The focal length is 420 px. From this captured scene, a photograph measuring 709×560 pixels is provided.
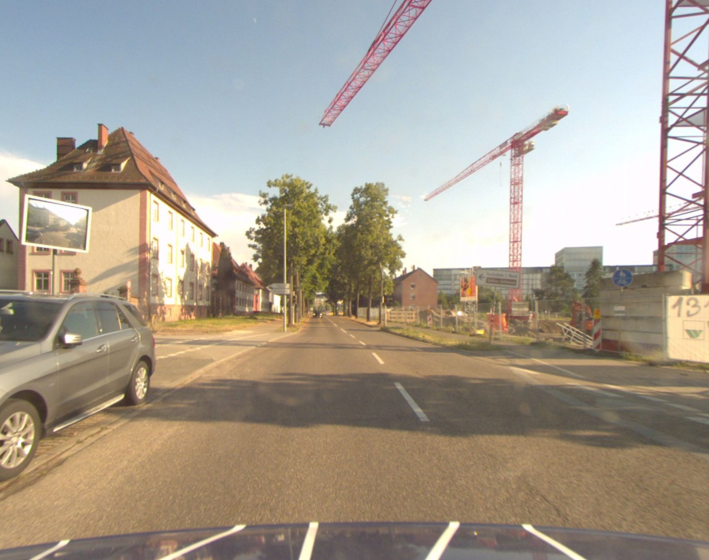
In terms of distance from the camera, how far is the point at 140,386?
6.26m

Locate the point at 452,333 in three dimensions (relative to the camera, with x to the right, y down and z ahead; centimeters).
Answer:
(608, 345, 2710)

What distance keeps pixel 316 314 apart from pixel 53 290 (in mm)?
47693

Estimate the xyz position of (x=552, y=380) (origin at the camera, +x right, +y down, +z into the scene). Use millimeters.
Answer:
(4568, 2376, 10114)

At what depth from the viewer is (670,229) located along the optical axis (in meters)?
17.5

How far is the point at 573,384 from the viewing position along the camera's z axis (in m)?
9.61

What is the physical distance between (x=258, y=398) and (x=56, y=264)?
34337 millimetres

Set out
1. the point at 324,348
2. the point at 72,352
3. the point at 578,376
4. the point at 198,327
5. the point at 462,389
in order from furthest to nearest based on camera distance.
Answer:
the point at 198,327 > the point at 324,348 > the point at 578,376 > the point at 462,389 > the point at 72,352

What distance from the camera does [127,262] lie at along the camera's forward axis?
33175mm

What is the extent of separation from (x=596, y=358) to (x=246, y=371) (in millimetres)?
11278

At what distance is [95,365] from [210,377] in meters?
4.93

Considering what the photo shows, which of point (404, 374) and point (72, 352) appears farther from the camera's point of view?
point (404, 374)

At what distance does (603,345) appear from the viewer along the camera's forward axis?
18447 millimetres

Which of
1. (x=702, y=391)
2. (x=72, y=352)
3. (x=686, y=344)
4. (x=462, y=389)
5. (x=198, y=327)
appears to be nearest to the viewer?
(x=72, y=352)

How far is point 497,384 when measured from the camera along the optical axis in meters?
9.19

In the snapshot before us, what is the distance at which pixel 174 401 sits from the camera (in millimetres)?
7150

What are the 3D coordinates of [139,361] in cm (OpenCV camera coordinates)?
(-346, 129, 622)

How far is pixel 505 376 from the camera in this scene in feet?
34.4

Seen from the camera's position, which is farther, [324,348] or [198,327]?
[198,327]

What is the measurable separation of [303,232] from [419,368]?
22762 mm

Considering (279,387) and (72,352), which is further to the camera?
(279,387)

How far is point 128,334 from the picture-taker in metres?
6.18

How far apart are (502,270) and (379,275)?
26.3 m
